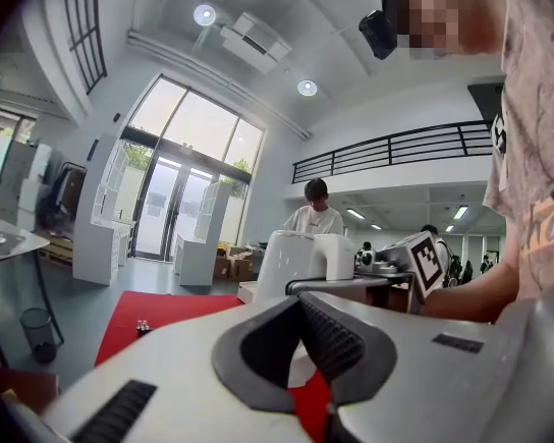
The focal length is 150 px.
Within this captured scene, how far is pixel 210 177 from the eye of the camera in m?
3.807

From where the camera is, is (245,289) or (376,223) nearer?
(245,289)

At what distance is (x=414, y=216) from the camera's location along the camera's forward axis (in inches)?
149.20

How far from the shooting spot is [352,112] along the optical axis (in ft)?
11.556

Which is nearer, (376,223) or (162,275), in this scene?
(162,275)

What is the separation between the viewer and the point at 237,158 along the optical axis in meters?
4.090

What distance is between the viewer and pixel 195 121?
3.338 metres

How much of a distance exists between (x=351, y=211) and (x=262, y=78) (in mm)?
4846

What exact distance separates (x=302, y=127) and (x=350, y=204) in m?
3.107

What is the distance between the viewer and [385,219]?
4.925 m

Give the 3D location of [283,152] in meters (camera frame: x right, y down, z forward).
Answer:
(0.193, -2.250, 4.716)

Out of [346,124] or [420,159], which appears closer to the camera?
[420,159]

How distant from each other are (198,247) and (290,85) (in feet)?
16.237

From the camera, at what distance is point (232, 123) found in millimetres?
3945

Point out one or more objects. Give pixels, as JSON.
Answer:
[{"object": "kettle", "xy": [300, 260]}]

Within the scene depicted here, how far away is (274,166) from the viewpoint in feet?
14.838

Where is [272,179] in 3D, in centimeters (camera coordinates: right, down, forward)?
(-14.5, -125.2, 450.5)

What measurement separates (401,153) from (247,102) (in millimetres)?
4225
